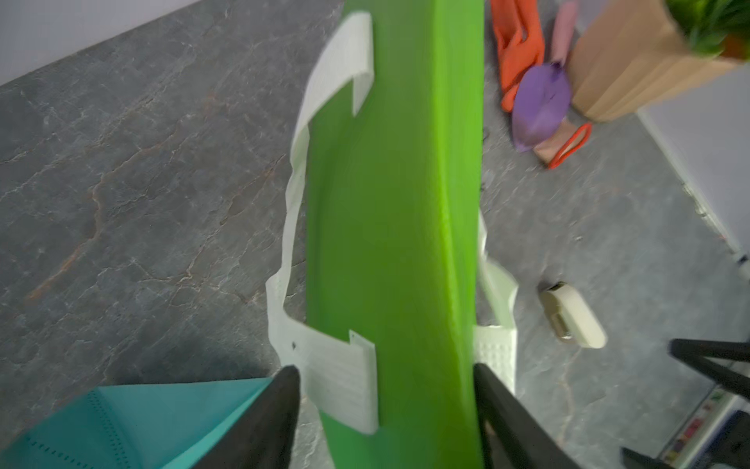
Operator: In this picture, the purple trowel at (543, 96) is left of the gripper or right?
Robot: Right.
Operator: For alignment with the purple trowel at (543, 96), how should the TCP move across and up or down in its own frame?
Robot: 203 mm right and 80 mm up.
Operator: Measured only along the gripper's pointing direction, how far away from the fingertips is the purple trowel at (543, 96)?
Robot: 296 mm.
